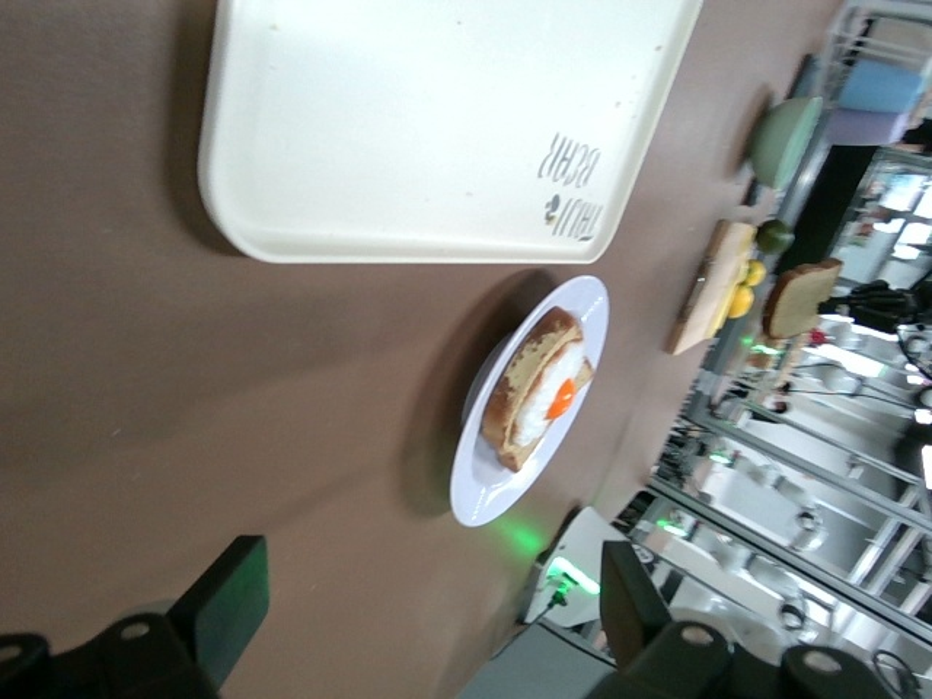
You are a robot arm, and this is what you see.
<question>For the tool to point directly at the fried egg @ column 551, row 396, does it move up or down in the camera picture?</question>
<answer>up</answer>
<question>How far ahead along the tool axis is the plate @ column 487, row 488 from the TCP (centimetres)? Digits only.</question>
<answer>28.7</answer>
<question>How far apart sideways are the gripper tips and the fried egg @ column 551, row 396, and in what direction (centimetres)? Digits only. Count right as positive.</question>
<answer>+6.7</answer>
